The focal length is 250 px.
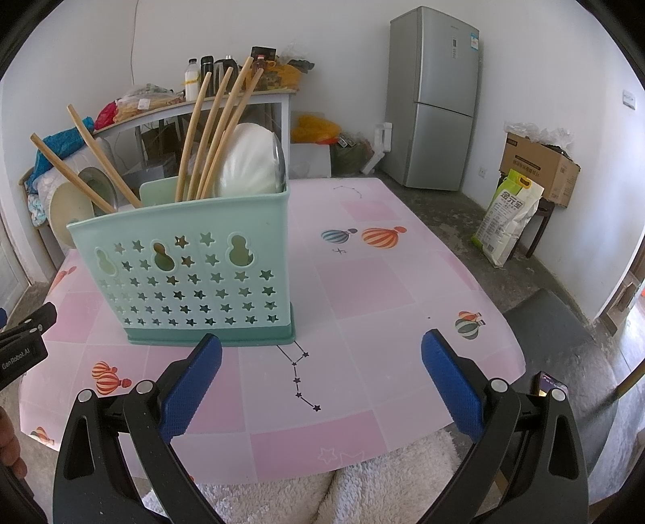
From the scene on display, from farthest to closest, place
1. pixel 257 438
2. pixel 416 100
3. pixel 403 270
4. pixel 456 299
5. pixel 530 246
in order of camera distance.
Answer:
1. pixel 416 100
2. pixel 530 246
3. pixel 403 270
4. pixel 456 299
5. pixel 257 438

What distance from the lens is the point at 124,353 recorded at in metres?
0.189

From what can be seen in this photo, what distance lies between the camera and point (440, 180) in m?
1.879

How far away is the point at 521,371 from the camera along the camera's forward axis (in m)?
0.187

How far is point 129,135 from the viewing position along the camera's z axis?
1320 millimetres

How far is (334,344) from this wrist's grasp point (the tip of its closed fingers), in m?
0.106

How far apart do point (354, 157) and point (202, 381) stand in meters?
2.141

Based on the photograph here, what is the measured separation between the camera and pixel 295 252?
34.3cm

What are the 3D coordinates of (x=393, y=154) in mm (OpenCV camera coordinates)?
(654, -990, 1969)

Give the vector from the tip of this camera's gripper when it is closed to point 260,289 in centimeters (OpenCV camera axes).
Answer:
(-4.6, -1.9, 5.6)

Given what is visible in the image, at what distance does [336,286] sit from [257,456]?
20.3 centimetres

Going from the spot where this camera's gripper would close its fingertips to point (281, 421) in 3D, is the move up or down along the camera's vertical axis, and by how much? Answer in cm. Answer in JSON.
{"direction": "down", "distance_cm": 8.4}

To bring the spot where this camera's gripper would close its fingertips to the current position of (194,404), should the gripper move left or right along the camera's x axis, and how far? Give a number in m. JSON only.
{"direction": "left", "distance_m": 0.046}

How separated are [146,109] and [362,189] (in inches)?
42.90

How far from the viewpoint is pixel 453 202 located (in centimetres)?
182.3

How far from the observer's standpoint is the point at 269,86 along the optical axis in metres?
1.082

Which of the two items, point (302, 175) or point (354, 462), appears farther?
point (302, 175)

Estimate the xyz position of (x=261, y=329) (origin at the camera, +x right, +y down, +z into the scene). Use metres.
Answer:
(-0.052, 0.057, 0.213)

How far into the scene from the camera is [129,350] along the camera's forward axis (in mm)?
193

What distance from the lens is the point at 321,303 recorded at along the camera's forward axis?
0.269 metres

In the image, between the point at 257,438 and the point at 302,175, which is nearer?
the point at 257,438

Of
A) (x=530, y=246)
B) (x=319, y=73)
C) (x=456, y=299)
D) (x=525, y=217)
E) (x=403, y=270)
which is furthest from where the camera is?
(x=319, y=73)

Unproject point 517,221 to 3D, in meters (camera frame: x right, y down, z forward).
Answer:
(1.021, -0.233, 0.963)

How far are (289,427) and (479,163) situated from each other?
230.2cm

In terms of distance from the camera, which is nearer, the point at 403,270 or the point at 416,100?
the point at 403,270

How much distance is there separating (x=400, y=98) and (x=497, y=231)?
1388mm

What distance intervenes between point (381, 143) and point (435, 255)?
6.749 feet
